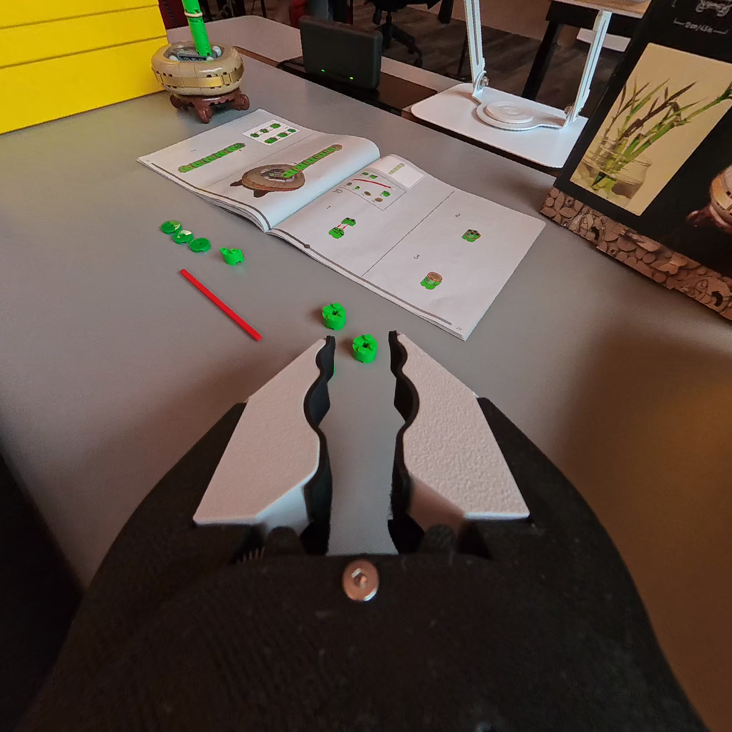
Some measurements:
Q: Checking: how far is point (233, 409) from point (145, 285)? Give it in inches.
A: 8.0in
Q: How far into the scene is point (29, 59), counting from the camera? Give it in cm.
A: 32.5cm
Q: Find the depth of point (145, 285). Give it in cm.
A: 23.2cm
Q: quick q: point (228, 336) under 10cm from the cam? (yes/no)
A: no
